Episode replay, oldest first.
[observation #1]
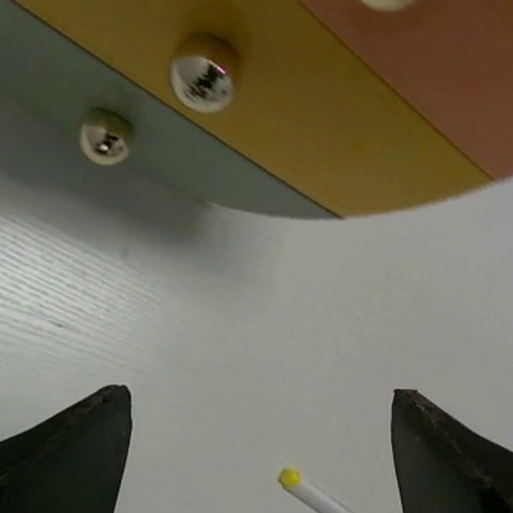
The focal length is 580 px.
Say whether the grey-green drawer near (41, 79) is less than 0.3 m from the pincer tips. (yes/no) yes
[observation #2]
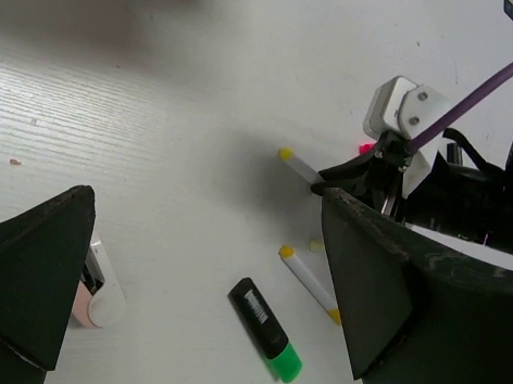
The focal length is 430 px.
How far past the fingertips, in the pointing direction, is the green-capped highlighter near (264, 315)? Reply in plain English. Estimated 0.041 m.
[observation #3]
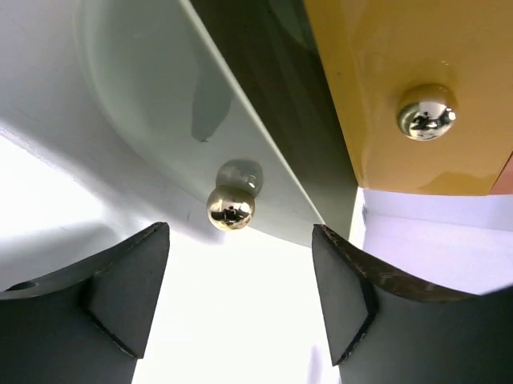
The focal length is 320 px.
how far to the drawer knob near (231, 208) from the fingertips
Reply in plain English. The drawer knob near (231, 208) is 0.012 m away.
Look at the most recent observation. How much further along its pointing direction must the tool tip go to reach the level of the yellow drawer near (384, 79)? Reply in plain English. Approx. 0.038 m.
